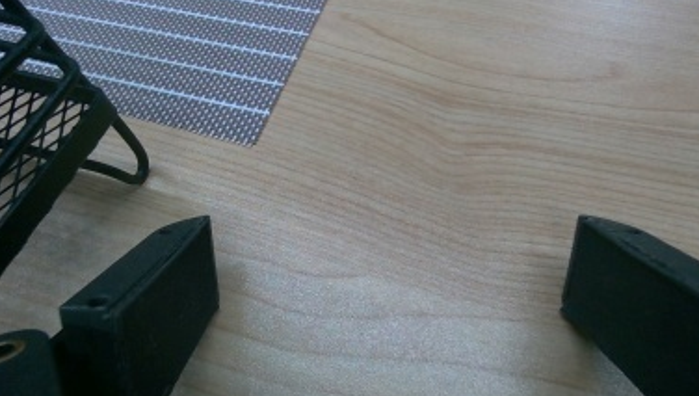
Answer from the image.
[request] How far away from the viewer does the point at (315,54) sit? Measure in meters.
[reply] About 0.142 meters from the camera.
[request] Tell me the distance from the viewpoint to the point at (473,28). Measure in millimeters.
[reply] The point at (473,28) sits about 147 millimeters away.
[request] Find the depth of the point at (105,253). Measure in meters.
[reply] Looks like 0.108 meters.
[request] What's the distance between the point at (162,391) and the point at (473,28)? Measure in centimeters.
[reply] 14.5 centimeters
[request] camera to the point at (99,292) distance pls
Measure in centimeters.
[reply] Maybe 5.8 centimeters.
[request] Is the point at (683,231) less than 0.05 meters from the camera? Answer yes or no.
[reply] no
